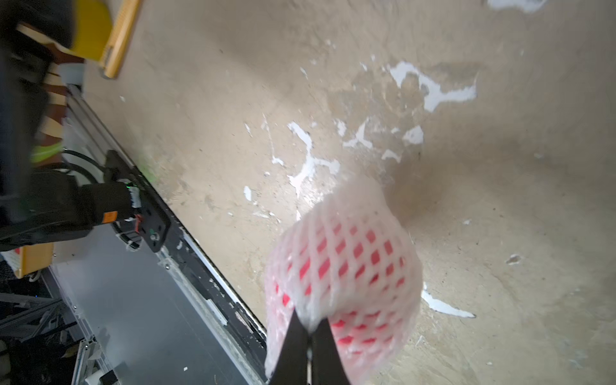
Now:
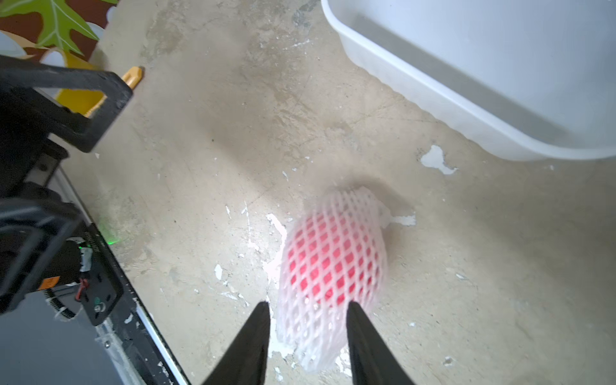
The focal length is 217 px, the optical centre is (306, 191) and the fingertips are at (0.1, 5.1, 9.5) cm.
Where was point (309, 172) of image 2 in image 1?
[331, 60]
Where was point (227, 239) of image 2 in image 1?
[251, 159]
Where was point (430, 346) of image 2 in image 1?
[490, 245]
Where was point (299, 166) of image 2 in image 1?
[319, 57]
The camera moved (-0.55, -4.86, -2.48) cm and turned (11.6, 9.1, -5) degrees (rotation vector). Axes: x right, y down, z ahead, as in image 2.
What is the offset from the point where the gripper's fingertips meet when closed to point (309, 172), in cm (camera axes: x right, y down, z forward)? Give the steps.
Match in image 1: (331, 60)
Lens distortion: small, but non-square pixels can throw off triangulation
Depth ≈ 24.5 cm
Right of the camera = (x − centre x) × depth / focal length = (309 − 306) × 24.5 / 217 = 0.3 cm
Down from the camera = (y − centre y) × depth / focal length = (172 − 191) × 24.5 / 217 = -2.1 cm
From the fingertips = (right, down, depth) − fingertips = (0.3, -2.1, 24.5) − (0.1, 5.1, 9.5) = (0.2, -7.2, 15.0) cm
Between the fingers? no
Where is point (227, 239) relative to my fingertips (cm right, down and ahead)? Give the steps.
Match in image 1: (251, 159)
Lens distortion: small, but non-square pixels can throw off triangulation
Depth ≈ 27.4 cm
Right of the camera ≈ -10.0 cm
Down from the camera ≈ 5.6 cm
From the fingertips = (right, down, depth) − fingertips = (-10.0, 5.6, 27.4) − (0.1, 5.1, 9.5) = (-10.1, 0.5, 17.9) cm
Between the fingers? no
